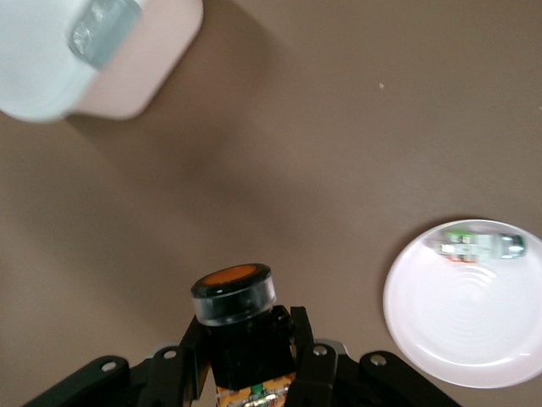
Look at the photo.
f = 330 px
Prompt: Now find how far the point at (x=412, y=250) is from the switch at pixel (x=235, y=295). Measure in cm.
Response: About 29.5 cm, straight-line.

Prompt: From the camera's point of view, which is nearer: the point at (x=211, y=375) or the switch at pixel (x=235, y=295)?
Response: Looks like the switch at pixel (x=235, y=295).

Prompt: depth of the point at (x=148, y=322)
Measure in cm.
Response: 44.4 cm or so.

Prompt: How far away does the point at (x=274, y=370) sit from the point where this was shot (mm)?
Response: 128 mm from the camera.

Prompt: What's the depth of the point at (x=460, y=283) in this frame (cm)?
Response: That's 36.4 cm.

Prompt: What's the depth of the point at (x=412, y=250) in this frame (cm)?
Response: Roughly 36.5 cm.

